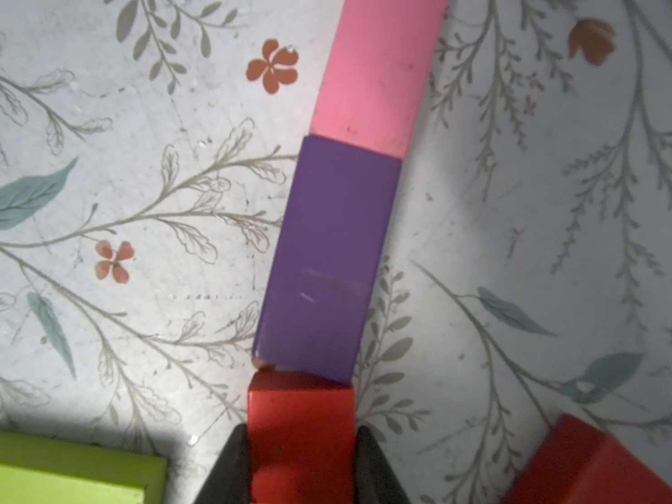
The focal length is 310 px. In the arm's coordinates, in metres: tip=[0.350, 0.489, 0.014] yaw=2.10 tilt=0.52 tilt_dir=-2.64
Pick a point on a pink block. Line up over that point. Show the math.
Pink block: pixel (379, 70)
Where the gripper would land: (307, 440)
Gap right in the picture ~ 0.018 m
Gap up in the picture ~ 0.101 m
Picture right, in the arm's axes = (cos(yaw), sin(yaw)) = (cos(2.10), sin(2.10)) = (-0.505, 0.863)
Picture up, in the arm's axes = (-sin(yaw), cos(yaw)) = (-0.863, -0.505)
Move = gap right * picture right + gap up * picture up = 0.018 * (-0.505, 0.863) + 0.101 * (-0.863, -0.505) = (-0.096, -0.035) m
Goal = tip + move = (0.350, 0.489) + (-0.096, -0.035) = (0.254, 0.454) m
Distance to move = sqrt((-0.096)**2 + (-0.035)**2) = 0.102 m
Already lined up (within 0.02 m)? 0.102 >= 0.02, so no
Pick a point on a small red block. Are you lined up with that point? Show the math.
Small red block: pixel (300, 423)
Where the gripper would land: (307, 440)
Gap right in the picture ~ -0.002 m
Gap up in the picture ~ 0.010 m
Picture right, in the arm's axes = (cos(yaw), sin(yaw)) = (cos(2.10), sin(2.10)) = (-0.505, 0.863)
Picture up, in the arm's axes = (-sin(yaw), cos(yaw)) = (-0.863, -0.505)
Move = gap right * picture right + gap up * picture up = -0.002 * (-0.505, 0.863) + 0.010 * (-0.863, -0.505) = (-0.008, -0.007) m
Goal = tip + move = (0.350, 0.489) + (-0.008, -0.007) = (0.342, 0.482) m
Distance to move = sqrt((-0.008)**2 + (-0.007)**2) = 0.011 m
Lined up (within 0.02 m)? 0.011 < 0.02, so yes
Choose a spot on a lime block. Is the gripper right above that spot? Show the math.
Lime block: pixel (35, 495)
Where the gripper would land: (307, 440)
Gap right in the picture ~ -0.075 m
Gap up in the picture ~ -0.009 m
Picture right, in the arm's axes = (cos(yaw), sin(yaw)) = (cos(2.10), sin(2.10)) = (-0.505, 0.863)
Picture up, in the arm's axes = (-sin(yaw), cos(yaw)) = (-0.863, -0.505)
Move = gap right * picture right + gap up * picture up = -0.075 * (-0.505, 0.863) + (-0.009) * (-0.863, -0.505) = (0.046, -0.060) m
Goal = tip + move = (0.350, 0.489) + (0.046, -0.060) = (0.396, 0.429) m
Distance to move = sqrt(0.046**2 + (-0.060)**2) = 0.076 m
Lined up (within 0.02 m)? 0.076 >= 0.02, so no
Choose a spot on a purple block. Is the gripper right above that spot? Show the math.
Purple block: pixel (322, 259)
Where the gripper would land: (307, 440)
Gap right in the picture ~ 0.004 m
Gap up in the picture ~ 0.052 m
Picture right, in the arm's axes = (cos(yaw), sin(yaw)) = (cos(2.10), sin(2.10)) = (-0.505, 0.863)
Picture up, in the arm's axes = (-sin(yaw), cos(yaw)) = (-0.863, -0.505)
Move = gap right * picture right + gap up * picture up = 0.004 * (-0.505, 0.863) + 0.052 * (-0.863, -0.505) = (-0.047, -0.023) m
Goal = tip + move = (0.350, 0.489) + (-0.047, -0.023) = (0.303, 0.466) m
Distance to move = sqrt((-0.047)**2 + (-0.023)**2) = 0.052 m
Lined up (within 0.02 m)? 0.052 >= 0.02, so no
